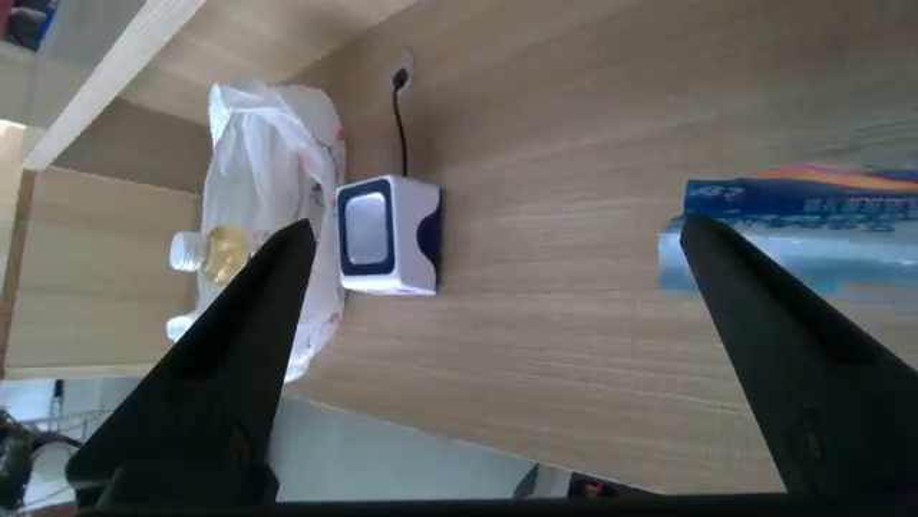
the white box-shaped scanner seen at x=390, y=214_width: 11.2 centimeters
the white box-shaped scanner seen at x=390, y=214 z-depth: 46.9 centimeters
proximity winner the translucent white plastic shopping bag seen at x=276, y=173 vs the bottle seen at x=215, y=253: the bottle
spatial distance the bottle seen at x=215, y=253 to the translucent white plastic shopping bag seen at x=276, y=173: 22.0 centimeters
